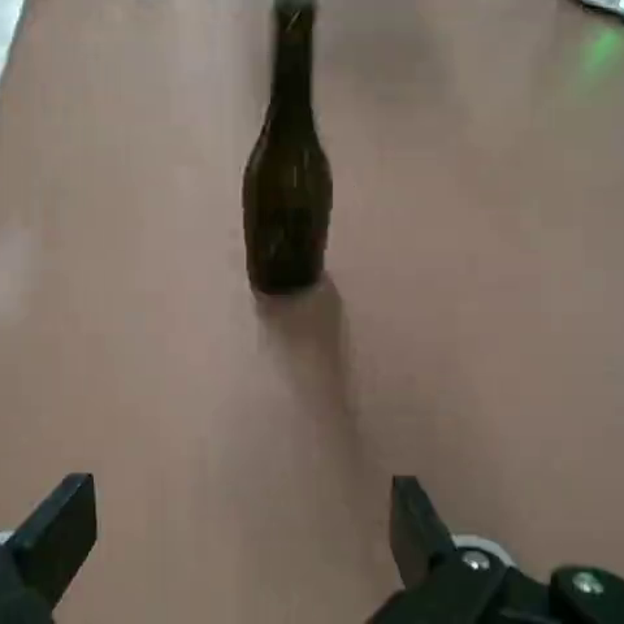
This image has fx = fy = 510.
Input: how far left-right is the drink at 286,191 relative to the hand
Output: Right 1.5 cm.
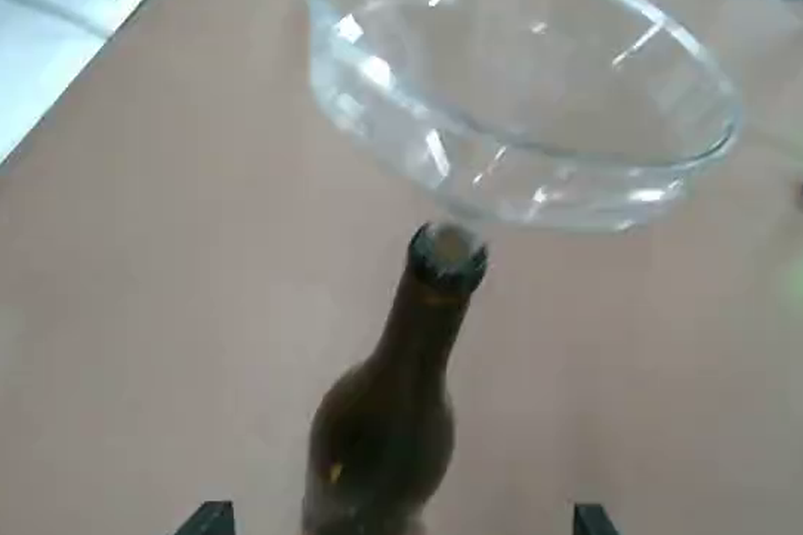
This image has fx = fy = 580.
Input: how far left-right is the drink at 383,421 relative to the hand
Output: Left 2.1 cm.
